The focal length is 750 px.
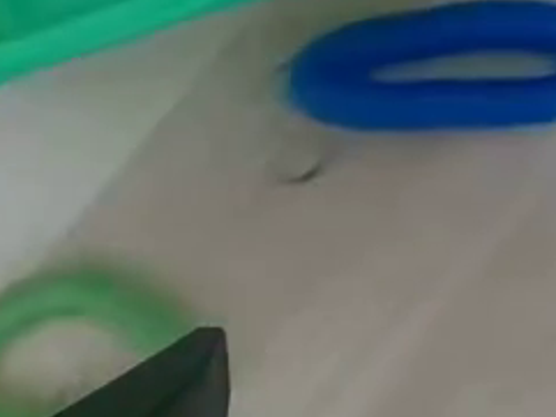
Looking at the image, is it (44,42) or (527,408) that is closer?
(44,42)

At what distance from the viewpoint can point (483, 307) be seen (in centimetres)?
15.8

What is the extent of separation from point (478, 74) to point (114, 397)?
0.098 metres

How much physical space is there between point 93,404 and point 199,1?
5.0 cm

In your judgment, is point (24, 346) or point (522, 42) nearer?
point (522, 42)

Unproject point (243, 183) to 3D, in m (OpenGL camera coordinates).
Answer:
(-0.007, 0.005, -0.157)

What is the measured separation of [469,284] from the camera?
0.157 metres

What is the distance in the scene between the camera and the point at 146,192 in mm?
159

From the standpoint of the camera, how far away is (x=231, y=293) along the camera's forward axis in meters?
0.161

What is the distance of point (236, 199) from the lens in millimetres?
158

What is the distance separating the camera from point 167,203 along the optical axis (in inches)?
6.26

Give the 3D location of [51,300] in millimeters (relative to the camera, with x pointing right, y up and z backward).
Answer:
(-48, -20, -164)

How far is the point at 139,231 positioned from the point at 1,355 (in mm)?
42

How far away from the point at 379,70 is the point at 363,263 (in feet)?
0.134

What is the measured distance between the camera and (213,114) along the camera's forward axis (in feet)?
0.508

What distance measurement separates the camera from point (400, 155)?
0.503ft

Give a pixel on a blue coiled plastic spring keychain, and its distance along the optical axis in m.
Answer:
(453,58), 0.147 m

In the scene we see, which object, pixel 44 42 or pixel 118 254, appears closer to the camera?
pixel 44 42
